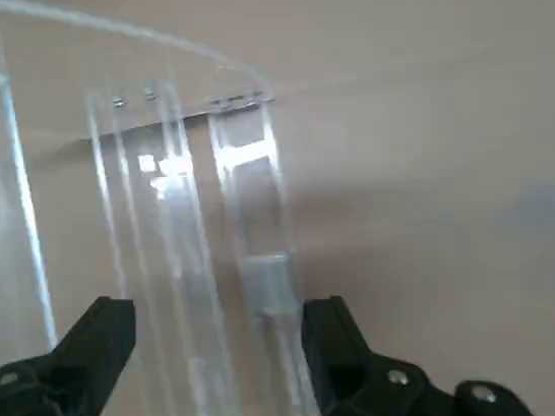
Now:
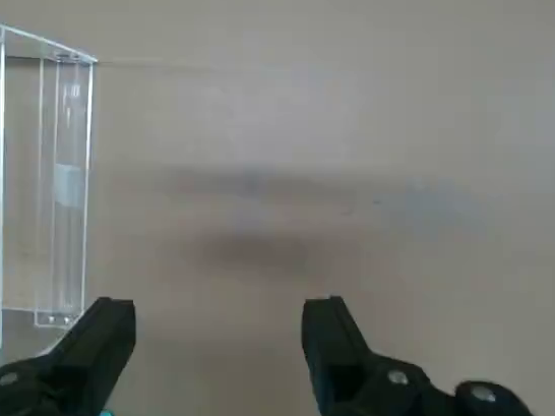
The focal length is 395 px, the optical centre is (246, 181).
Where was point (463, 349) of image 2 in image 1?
out of view
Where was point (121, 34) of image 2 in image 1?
[296, 51]
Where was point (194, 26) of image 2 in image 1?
[399, 11]
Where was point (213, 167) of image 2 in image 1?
[481, 202]
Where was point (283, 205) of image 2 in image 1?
out of view
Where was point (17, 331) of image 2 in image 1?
out of view
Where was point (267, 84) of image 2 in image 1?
[531, 60]
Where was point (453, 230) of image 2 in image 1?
out of view
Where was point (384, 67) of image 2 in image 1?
out of view
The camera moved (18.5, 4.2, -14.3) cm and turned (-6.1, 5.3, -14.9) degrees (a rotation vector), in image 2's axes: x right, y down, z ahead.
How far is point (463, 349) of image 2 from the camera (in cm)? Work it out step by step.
In image 1: out of view, so can't triangulate
Depth ≈ 47.6 cm
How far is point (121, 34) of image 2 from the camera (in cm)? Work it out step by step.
In image 1: (296, 51)
Lens distortion: small
Corrected for the turn = (296, 51) rotated by (6.1, -5.3, 14.9) degrees = (299, 18)
Shift in x = 299 - 121 = 178 px
Pixels from centre = 299 - 246 = 53 px
Depth = (focal length · move right - pixels from centre · move ahead) / shift = (395 · 18.5 - 53 · (-14.3)) / 178 = (7307.5 - (-757.9)) / 178 = 8065.4 / 178 = 45.3 cm
